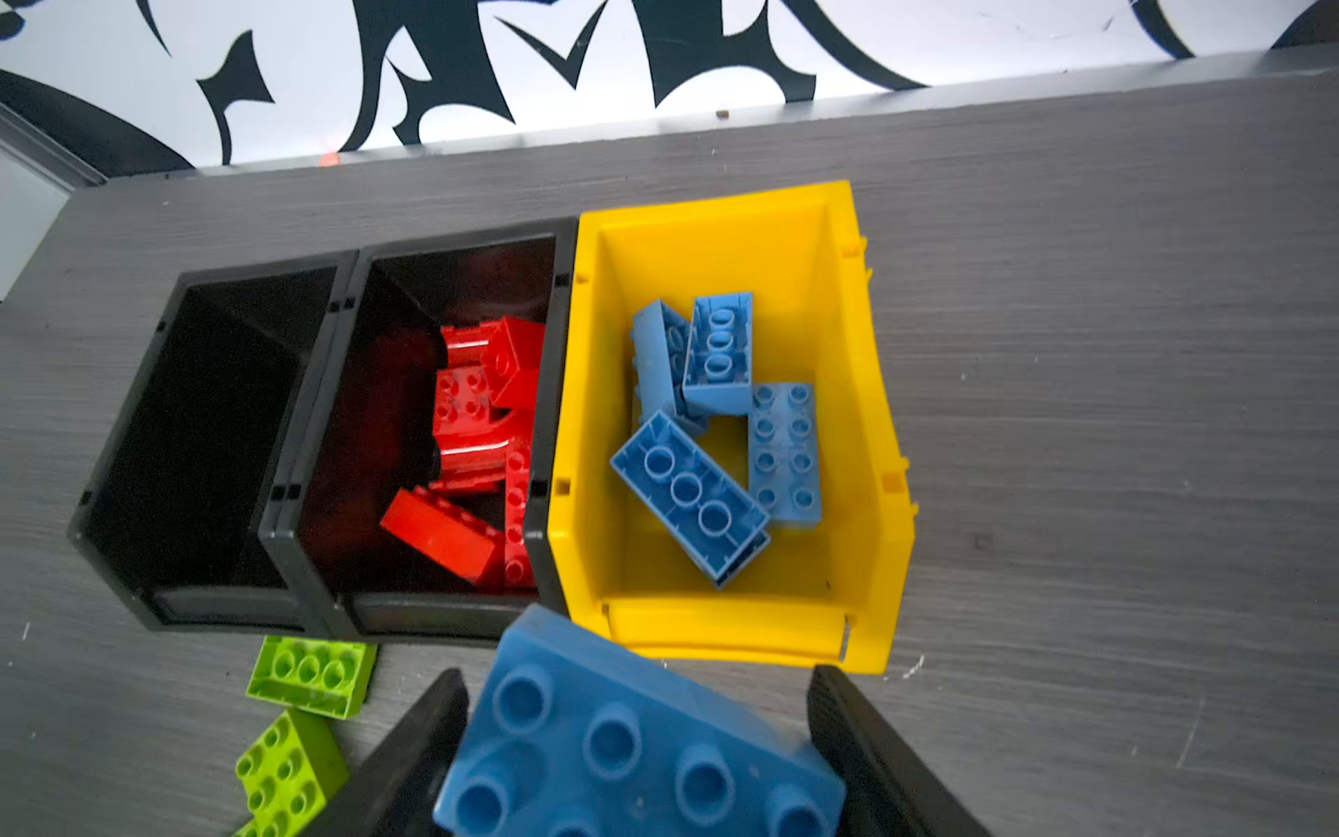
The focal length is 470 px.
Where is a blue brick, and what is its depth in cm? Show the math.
Position in the image: (708, 513)
Edge pixels: (664, 523), (722, 469)
Apparent size = sqrt((722 - 664)^2 + (523 - 469)^2) = 79 px
Real size ≈ 3.2 cm
Distance from the camera = focal length * real size / apparent size = 470 * 3.2 / 79 = 19.0 cm
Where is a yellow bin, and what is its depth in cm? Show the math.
Position in the image: (806, 608)
Edge pixels: (721, 659), (756, 194)
Apparent size = sqrt((756 - 721)^2 + (659 - 194)^2) = 466 px
Real size ≈ 18.2 cm
Distance from the camera = focal length * real size / apparent size = 470 * 18.2 / 466 = 18.4 cm
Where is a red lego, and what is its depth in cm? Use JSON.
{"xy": [425, 521], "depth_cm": 23.1}
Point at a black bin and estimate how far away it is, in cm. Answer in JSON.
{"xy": [178, 503], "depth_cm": 25.5}
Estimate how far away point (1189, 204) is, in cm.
25.0
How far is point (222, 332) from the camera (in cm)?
27.9
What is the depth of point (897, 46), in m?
0.309
